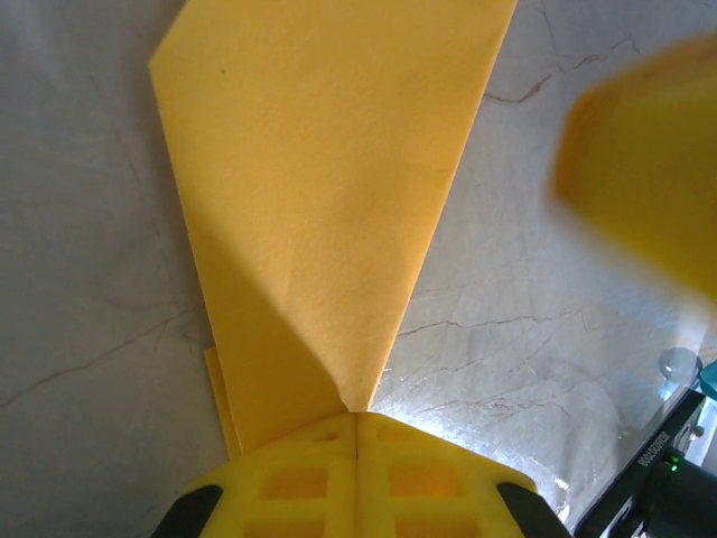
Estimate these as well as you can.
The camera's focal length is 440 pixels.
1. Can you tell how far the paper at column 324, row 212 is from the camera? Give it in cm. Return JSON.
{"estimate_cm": 6.9}
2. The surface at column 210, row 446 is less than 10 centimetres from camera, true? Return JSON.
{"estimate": true}
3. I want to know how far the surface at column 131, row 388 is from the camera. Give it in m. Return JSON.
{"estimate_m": 0.061}
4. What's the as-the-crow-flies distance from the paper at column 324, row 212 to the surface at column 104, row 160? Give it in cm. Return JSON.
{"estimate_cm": 3.1}
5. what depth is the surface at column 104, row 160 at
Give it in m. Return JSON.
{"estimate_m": 0.051}
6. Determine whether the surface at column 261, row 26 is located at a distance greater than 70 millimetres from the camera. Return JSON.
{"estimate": false}
